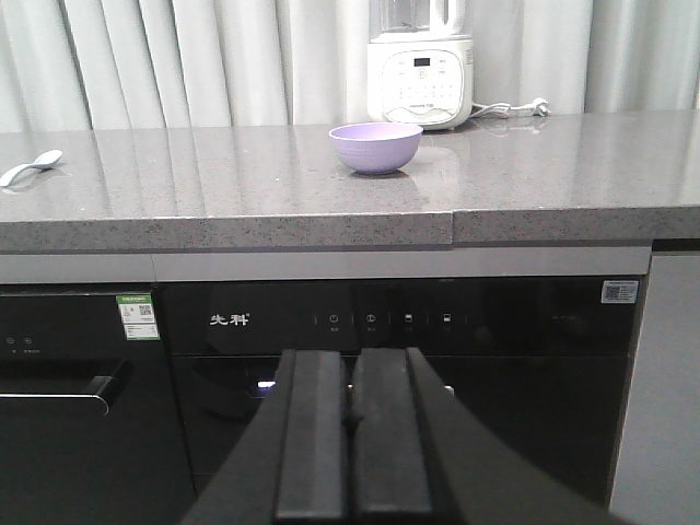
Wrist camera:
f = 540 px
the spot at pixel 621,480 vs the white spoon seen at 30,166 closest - the spot at pixel 621,480
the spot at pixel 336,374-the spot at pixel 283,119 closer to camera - the spot at pixel 336,374
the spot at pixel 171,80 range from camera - 1.224 m
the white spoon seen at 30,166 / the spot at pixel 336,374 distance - 0.933 m
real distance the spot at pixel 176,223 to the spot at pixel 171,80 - 0.700 m
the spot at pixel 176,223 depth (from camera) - 0.646 m
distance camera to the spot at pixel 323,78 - 1.198 m
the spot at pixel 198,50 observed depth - 1.193 m
